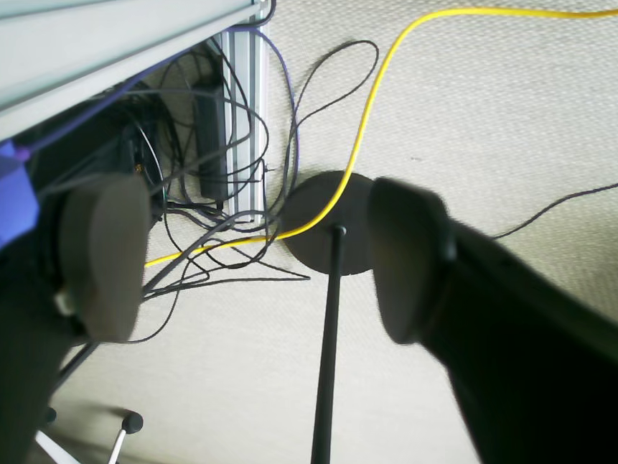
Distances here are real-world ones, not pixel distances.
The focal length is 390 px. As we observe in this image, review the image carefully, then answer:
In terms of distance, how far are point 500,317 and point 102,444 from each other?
1.990m

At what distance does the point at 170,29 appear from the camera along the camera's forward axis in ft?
0.969

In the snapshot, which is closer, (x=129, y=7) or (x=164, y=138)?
(x=129, y=7)

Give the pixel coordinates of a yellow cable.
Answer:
(370, 103)

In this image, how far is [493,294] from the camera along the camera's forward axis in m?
0.071

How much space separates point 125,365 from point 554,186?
4.093ft

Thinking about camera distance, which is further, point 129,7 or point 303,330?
point 303,330

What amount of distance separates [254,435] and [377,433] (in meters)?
0.427

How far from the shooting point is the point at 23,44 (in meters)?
0.155

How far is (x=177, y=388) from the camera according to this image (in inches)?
49.93

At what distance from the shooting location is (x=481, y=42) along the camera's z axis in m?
0.619

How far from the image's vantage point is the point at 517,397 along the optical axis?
6.8cm

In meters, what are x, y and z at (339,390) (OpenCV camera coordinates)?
(0.081, 0.447, 1.143)

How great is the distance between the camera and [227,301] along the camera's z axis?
100.5 centimetres

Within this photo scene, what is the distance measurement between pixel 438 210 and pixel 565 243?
84.7 centimetres

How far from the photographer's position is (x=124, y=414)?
142.0 centimetres

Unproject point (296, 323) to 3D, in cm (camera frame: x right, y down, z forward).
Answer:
(-3.6, 23.5, 102.2)

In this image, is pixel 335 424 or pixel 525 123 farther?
pixel 335 424
